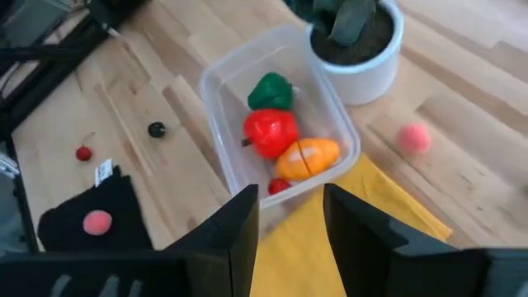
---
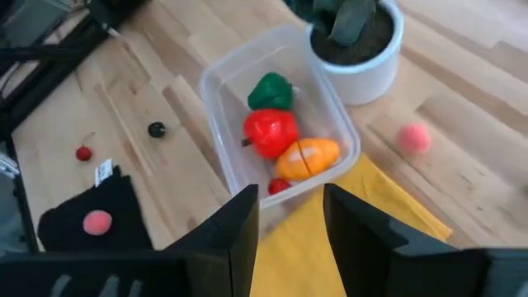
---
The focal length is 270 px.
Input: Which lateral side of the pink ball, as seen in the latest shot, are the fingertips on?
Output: Left
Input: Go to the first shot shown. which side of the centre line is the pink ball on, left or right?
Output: Right
